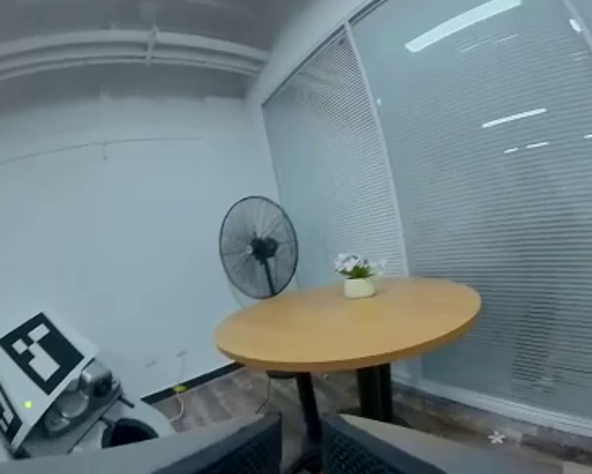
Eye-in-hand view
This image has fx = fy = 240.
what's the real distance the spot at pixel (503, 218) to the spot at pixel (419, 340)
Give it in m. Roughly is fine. 0.83 metres.
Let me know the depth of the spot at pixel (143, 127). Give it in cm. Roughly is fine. 190 centimetres.
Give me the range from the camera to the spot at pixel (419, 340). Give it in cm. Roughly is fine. 45 centimetres.
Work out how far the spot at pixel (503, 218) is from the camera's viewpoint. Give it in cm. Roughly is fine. 88 centimetres.
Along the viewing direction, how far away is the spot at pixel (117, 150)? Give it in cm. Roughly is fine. 176 centimetres.
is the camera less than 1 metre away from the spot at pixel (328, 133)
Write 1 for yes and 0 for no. 0
